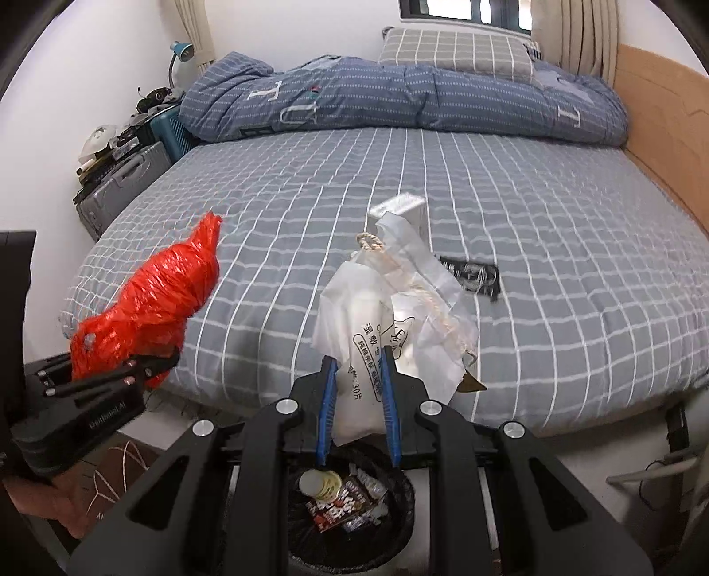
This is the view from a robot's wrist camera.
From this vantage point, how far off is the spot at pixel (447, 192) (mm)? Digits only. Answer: 472
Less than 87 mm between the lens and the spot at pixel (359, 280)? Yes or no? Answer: No
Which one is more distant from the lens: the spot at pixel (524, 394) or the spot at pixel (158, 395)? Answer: spot at pixel (158, 395)
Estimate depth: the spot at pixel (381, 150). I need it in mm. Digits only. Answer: 665
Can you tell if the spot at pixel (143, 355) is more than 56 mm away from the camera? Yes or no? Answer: Yes
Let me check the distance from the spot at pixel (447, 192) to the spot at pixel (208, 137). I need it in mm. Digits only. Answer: 1077
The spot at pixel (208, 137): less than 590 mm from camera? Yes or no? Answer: No
